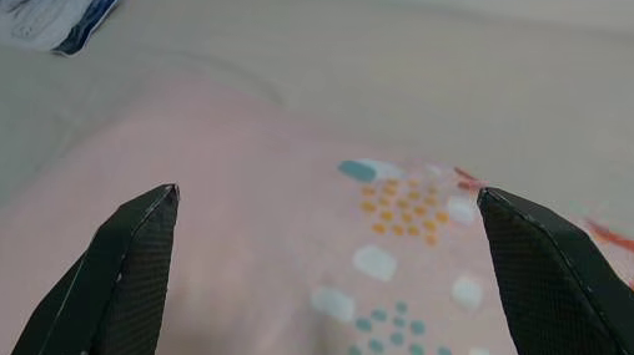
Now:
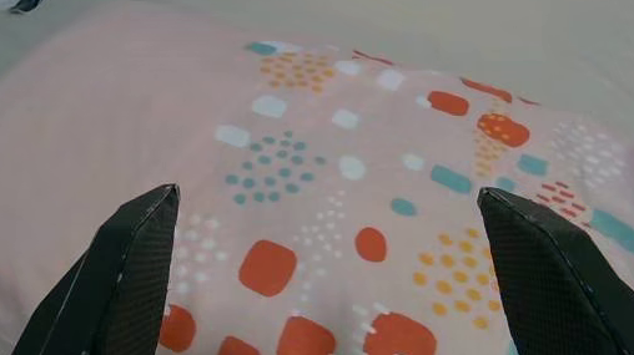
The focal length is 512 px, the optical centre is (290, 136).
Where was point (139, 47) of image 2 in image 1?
[213, 159]
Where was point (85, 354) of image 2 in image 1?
on the gripper
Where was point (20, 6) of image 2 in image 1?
[63, 48]
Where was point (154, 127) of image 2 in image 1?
[235, 282]
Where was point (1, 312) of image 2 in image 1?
out of view
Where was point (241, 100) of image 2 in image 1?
[342, 253]
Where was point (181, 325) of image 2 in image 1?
out of view
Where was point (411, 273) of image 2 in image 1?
out of view
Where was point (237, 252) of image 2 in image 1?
out of view
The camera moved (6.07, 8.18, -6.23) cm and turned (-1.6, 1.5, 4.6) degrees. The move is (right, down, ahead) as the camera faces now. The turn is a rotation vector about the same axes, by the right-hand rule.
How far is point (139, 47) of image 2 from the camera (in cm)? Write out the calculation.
Match in image 1: (213, 159)
Lens distortion: small
With the camera's turn undone = (213, 159) rotated by (1.6, -1.5, -4.6) degrees = (201, 151)
Shift in y = 151 − 47 = 104 px
Pixels from centre = 151 − 136 = 15 px
Depth = (focal length × move down − pixels from centre × move ahead) / shift = (512 × 8.18 − 15 × (-6.23)) / 104 = (4188.16 − (-93.45)) / 104 = 4281.61 / 104 = 41.2 cm
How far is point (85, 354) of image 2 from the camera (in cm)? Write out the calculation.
Match in image 1: it moves with the camera, so can't triangulate
Depth by eye ≈ 6.6 cm
